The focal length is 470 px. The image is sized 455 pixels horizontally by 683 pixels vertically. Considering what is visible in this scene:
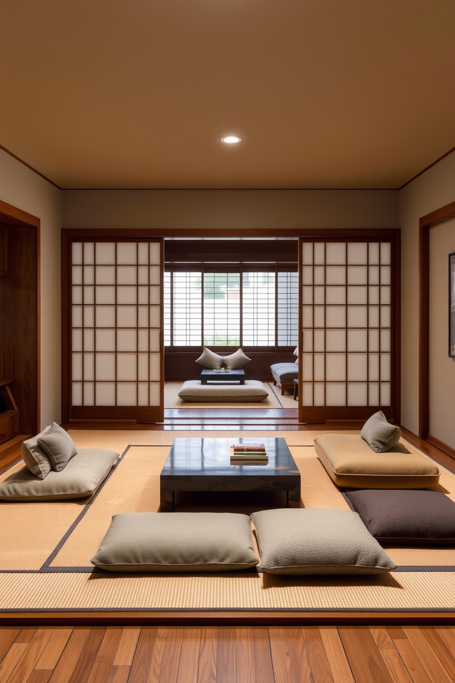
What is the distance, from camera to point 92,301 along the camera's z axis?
588 cm

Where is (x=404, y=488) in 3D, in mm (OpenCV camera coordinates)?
(1284, 1061, 3385)

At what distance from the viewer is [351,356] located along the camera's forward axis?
5.89 m

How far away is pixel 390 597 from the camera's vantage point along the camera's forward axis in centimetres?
214

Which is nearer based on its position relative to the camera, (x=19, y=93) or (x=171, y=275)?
(x=19, y=93)

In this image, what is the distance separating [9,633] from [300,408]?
14.2 feet

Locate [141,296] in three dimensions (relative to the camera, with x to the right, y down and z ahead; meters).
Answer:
(-1.09, -0.56, 5.89)

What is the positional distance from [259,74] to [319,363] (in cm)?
367

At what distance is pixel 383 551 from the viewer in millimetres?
2312

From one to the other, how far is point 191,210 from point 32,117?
229 cm

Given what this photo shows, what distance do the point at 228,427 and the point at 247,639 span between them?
3.58m

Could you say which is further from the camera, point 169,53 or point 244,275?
point 244,275

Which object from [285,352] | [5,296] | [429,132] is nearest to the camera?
[429,132]

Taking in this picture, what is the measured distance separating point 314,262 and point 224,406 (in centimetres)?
263

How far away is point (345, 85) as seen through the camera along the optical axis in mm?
3105

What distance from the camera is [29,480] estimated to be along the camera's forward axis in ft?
10.9

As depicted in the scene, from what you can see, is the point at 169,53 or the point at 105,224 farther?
the point at 105,224

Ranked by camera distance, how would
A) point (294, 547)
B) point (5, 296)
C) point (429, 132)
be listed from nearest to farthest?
1. point (294, 547)
2. point (429, 132)
3. point (5, 296)

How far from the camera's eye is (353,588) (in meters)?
2.21

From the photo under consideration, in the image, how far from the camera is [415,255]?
523 cm

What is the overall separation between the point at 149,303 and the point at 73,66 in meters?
3.26

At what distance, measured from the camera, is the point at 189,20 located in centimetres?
244

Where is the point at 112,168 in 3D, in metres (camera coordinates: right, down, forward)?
(-1.20, -1.80, 4.88)
